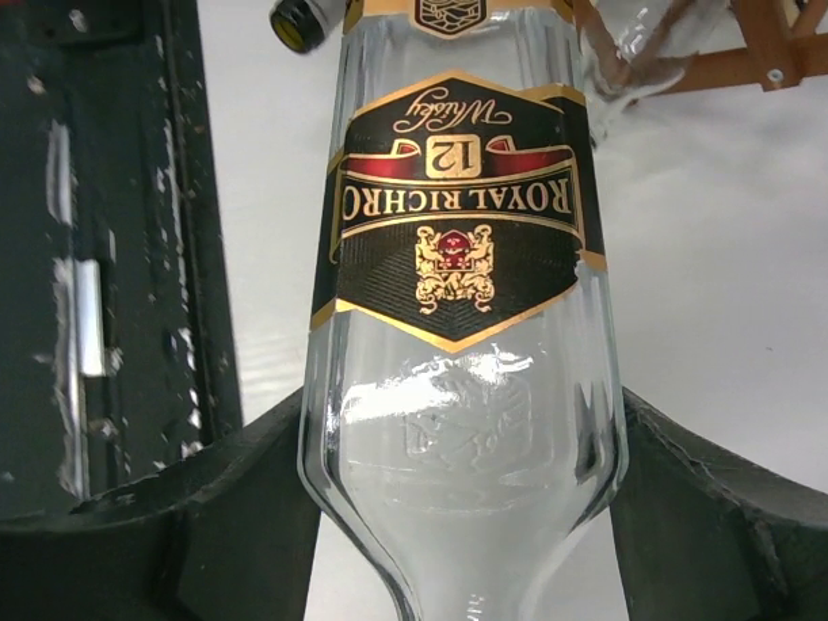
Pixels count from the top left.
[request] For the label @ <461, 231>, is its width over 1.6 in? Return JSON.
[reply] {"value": true}
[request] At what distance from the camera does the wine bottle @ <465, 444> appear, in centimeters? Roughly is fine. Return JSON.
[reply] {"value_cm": 11}
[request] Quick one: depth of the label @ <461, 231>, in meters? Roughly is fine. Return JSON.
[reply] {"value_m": 0.12}
